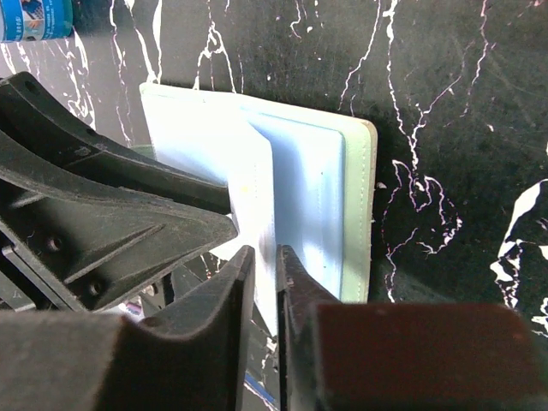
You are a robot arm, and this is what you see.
How far into the scene is the spot at (419, 43), counting from the camera? Round it.
Answer: Its depth is about 5 in.
What's the as-the-crow-flies distance from the spot at (419, 43) to the spot at (93, 154)? Round it.
Answer: Roughly 6 in in a straight line.
What's the z-distance of the spot at (93, 154) from the camera? Round it.
Answer: About 7 in from the camera.
